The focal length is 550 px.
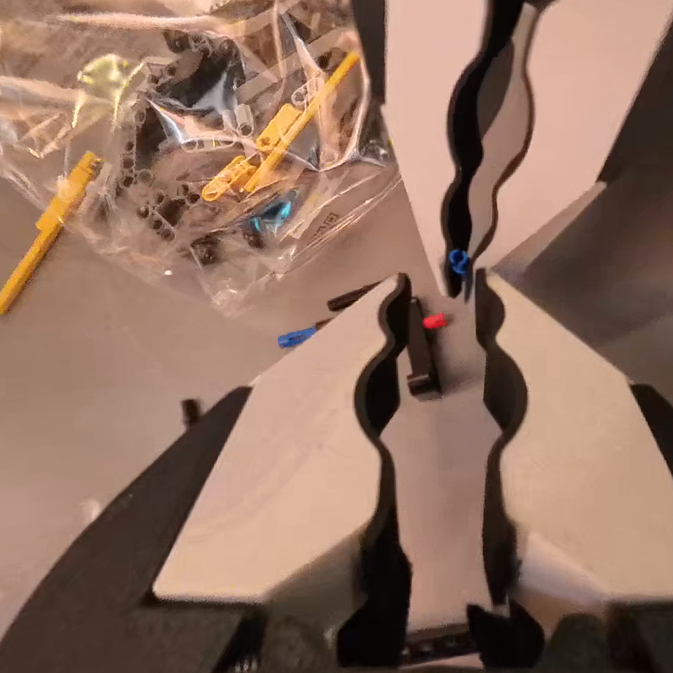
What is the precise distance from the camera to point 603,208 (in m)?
0.191

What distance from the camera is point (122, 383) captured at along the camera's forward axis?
24.0 centimetres

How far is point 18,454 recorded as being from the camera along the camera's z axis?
0.248 metres

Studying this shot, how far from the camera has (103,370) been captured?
0.798 ft

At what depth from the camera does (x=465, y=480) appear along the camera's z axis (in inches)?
7.50

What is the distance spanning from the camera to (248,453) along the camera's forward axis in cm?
8.5

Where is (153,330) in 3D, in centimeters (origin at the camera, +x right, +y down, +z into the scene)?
(-7.0, -0.2, 24.0)

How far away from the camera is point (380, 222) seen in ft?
0.715

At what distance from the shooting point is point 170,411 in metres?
0.231

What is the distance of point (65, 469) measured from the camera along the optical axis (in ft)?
0.788
